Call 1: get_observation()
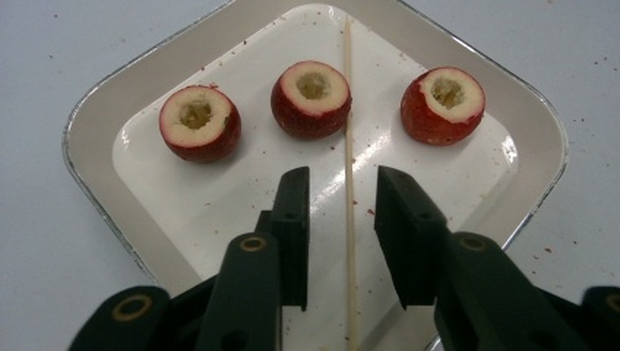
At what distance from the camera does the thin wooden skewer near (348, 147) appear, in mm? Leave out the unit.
131
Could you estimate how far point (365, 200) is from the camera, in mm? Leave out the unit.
123
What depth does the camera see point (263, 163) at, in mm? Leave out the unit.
129
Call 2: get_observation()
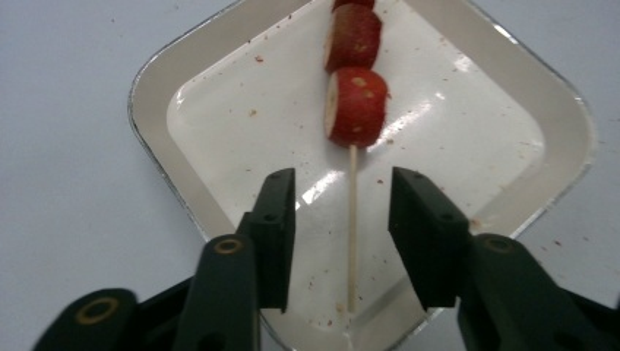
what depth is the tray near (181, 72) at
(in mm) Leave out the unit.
147
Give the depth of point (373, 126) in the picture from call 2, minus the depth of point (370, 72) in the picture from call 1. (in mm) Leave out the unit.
-26
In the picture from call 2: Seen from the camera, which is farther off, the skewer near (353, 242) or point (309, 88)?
point (309, 88)
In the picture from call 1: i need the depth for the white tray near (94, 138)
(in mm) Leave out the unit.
124
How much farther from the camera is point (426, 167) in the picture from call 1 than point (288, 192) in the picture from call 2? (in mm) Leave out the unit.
42
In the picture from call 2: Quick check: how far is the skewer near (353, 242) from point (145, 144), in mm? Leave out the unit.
91
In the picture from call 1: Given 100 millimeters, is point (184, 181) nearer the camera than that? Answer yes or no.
no
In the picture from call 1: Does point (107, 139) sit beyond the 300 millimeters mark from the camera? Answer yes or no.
no
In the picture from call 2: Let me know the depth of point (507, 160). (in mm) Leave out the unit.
136
